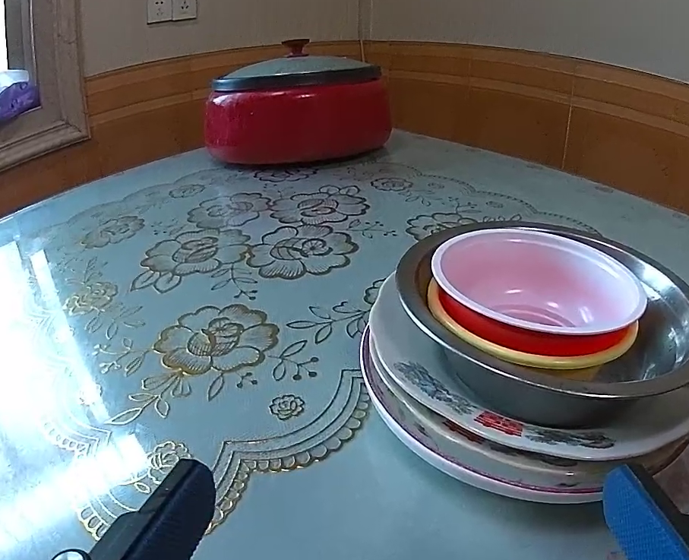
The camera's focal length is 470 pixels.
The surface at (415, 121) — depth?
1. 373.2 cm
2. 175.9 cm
2. 175.9 cm
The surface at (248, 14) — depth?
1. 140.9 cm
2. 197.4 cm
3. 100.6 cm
1. 140.9 cm
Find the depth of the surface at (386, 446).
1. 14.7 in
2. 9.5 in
2. 9.5 in
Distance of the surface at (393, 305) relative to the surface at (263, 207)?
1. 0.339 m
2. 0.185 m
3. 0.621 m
1. 0.339 m
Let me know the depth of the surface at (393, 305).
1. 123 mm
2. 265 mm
2. 265 mm
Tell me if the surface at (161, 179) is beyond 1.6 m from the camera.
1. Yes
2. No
2. No
